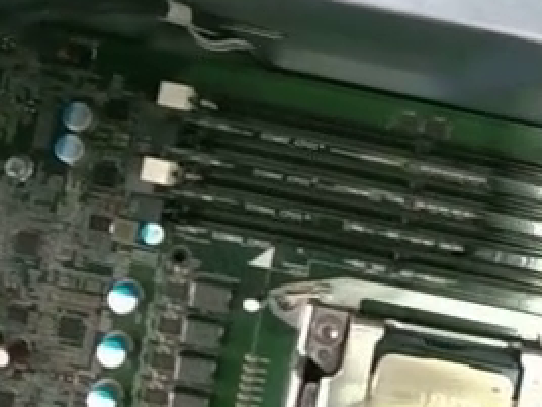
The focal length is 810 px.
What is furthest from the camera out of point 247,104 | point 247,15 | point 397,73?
point 247,104

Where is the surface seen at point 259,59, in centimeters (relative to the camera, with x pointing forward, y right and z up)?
(21.5, -0.3, 3.9)

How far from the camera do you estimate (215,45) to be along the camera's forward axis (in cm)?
20.7

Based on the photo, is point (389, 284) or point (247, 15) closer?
point (247, 15)

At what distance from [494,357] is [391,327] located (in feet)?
0.099

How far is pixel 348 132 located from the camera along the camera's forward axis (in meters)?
0.227

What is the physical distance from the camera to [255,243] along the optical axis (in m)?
0.229

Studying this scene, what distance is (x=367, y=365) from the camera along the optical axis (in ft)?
0.735

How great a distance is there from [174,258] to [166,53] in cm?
5.7

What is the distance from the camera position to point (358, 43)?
177 mm

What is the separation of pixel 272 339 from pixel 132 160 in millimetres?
64

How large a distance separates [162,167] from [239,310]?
4.9cm

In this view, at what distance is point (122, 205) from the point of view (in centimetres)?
22.7

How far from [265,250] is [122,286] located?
41 millimetres

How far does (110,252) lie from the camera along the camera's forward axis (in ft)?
0.749

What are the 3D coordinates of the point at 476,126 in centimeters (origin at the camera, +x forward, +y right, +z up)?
(22.8, 5.8, 2.2)

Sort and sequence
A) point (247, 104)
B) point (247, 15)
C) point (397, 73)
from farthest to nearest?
point (247, 104), point (397, 73), point (247, 15)

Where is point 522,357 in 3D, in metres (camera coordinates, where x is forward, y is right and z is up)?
(0.226, 0.070, -0.042)

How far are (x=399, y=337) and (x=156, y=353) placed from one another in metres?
0.068

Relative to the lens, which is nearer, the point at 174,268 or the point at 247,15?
the point at 247,15

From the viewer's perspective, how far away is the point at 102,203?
0.227 m

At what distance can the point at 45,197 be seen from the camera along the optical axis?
0.745 feet
